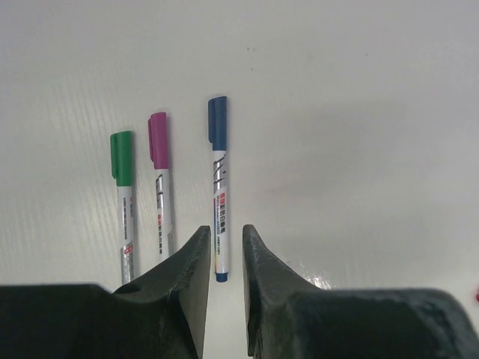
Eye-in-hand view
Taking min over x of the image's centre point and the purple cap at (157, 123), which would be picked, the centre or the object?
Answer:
the object
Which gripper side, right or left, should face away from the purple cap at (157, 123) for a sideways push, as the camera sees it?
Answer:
right
